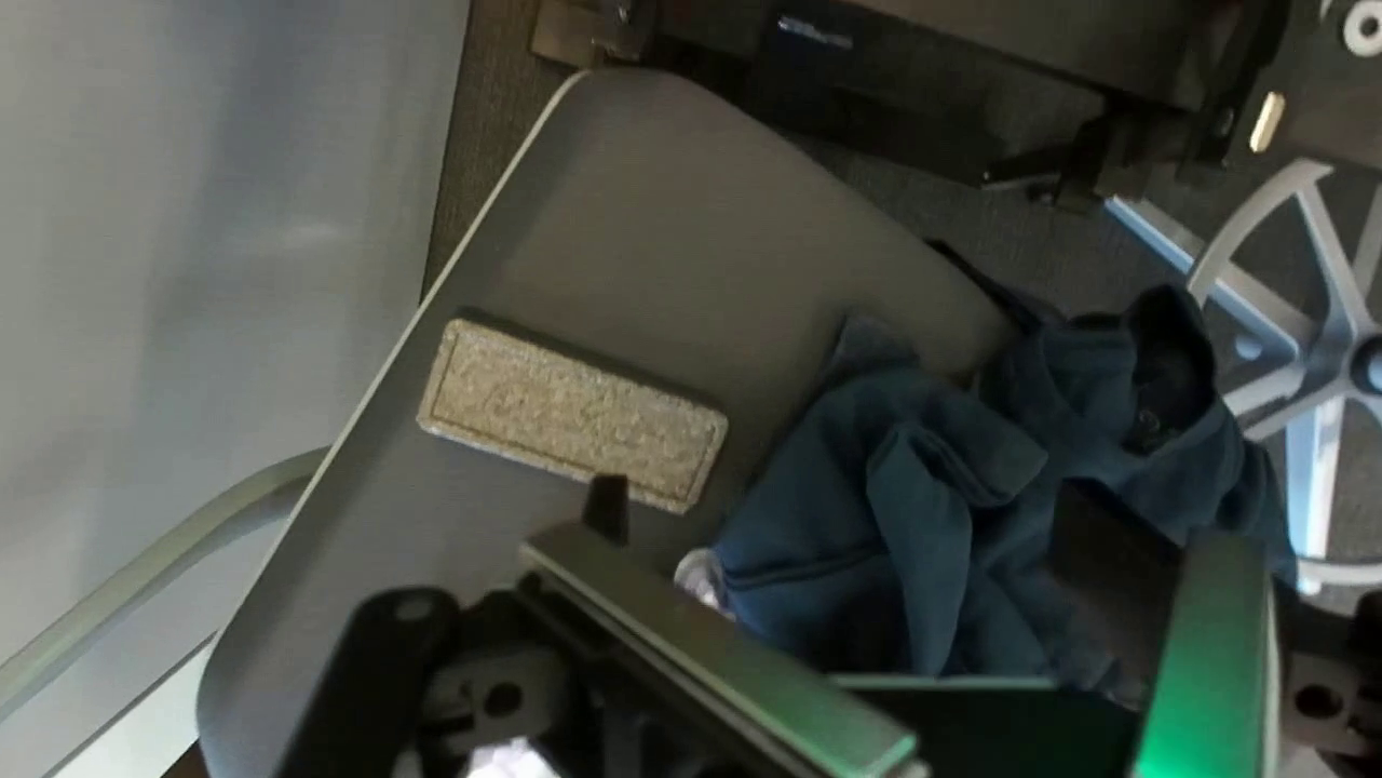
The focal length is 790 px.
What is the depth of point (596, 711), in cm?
10.1
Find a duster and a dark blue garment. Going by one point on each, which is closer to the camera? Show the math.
Duster: at (571, 415), depth ≈ 33.5 cm
Dark blue garment: at (930, 518), depth ≈ 30.3 cm
Compare the depths: 30.3 < 33.5
Closer: dark blue garment
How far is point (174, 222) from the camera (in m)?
0.525
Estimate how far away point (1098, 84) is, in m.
0.317
